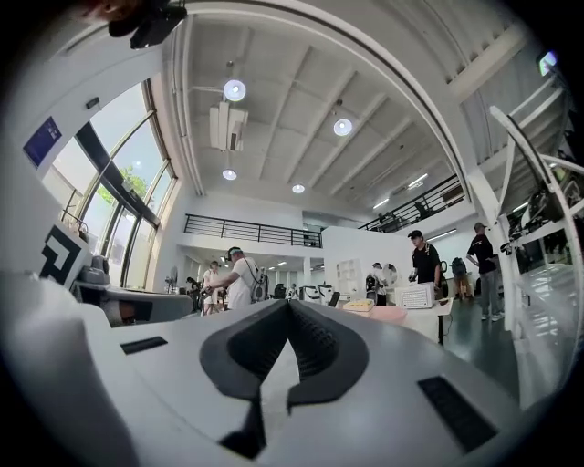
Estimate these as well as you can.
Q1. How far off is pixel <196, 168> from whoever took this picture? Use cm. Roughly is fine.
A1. 399 cm.

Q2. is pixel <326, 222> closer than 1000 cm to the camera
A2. Yep.

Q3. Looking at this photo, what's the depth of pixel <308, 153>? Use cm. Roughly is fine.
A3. 479 cm.

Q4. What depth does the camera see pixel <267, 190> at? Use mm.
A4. 6110 mm.

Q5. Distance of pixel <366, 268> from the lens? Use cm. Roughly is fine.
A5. 389 cm.

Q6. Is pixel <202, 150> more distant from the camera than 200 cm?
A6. Yep.

